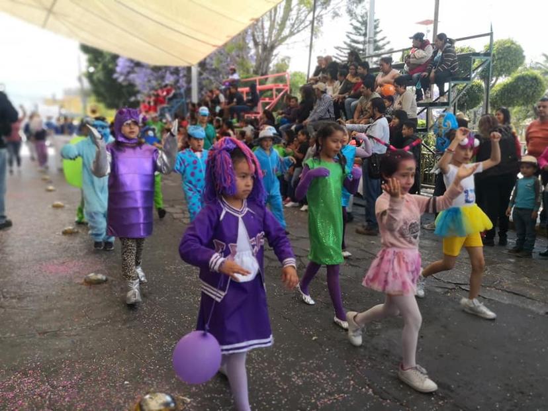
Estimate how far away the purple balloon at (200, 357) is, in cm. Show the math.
Edges: (196, 330), (196, 384)
Physical span ≈ 25.7 cm
Span in the image = 384 − 330 = 54 px
Focal length ≈ 440 px
Distance = focal length × physical span / span in the image = 440 × 25.7 / 54 = 209.4 cm
